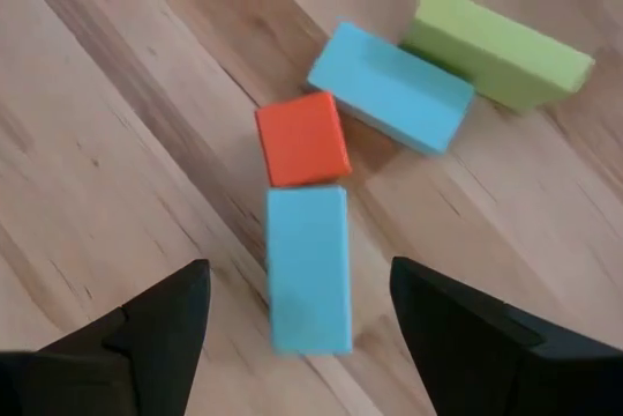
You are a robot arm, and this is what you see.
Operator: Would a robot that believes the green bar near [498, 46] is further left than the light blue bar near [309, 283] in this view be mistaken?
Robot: yes
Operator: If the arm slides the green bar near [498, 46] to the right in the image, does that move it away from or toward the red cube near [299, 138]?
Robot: away from
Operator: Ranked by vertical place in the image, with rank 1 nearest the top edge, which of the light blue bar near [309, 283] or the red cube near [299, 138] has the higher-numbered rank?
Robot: the light blue bar
